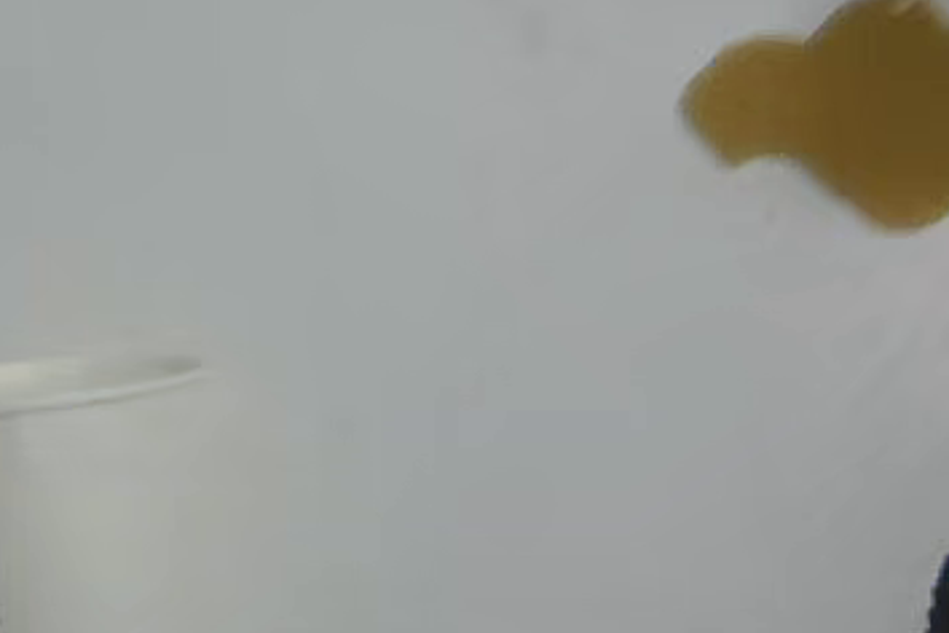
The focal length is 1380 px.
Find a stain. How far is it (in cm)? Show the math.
Pixel: (891, 100)
Opposite edges: (819, 27), (894, 228)
Size in the image = √((894 - 819)² + (228 - 27)²) = 215 px
Actual size ≈ 5.2 cm
Distance = focal length · actual size / size in the image = 1380 · 5.2 / 215 = 33.4 cm
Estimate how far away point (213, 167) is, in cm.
32.4
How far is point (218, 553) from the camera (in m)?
0.334
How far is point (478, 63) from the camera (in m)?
0.330
